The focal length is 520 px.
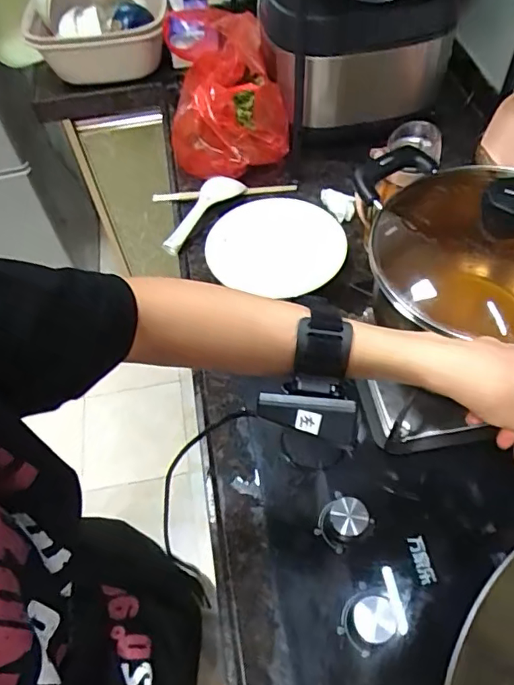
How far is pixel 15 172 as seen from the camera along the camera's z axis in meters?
1.170

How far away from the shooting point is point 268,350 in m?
0.341

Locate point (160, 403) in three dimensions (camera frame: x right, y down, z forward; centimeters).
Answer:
(-27.2, 17.1, 145.8)

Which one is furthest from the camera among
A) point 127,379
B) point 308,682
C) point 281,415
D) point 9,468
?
point 127,379

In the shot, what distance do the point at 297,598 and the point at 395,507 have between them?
13.9 centimetres

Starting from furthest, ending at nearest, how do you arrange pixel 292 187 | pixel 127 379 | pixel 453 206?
pixel 127 379
pixel 292 187
pixel 453 206

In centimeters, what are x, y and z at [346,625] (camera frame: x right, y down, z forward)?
(8.6, 27.2, 49.8)

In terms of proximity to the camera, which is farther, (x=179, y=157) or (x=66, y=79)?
(x=66, y=79)

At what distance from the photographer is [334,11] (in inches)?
25.96

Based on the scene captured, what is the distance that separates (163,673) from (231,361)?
10.85 inches

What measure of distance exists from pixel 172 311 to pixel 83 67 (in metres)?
0.898

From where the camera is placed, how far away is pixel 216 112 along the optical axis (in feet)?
2.635

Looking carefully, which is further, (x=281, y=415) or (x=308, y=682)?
(x=308, y=682)

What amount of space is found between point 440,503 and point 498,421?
23.8 cm

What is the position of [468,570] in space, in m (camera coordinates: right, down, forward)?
(0.210, 0.226, 0.516)

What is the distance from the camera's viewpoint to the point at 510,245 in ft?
1.887

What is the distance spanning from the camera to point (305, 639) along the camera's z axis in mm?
495

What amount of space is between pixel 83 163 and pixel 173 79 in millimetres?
324

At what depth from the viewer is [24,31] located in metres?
0.990

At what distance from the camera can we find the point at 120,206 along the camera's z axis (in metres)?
1.246

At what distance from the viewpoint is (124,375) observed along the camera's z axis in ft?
4.623

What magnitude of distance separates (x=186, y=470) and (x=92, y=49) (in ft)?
3.141

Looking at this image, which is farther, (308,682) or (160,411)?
(160,411)
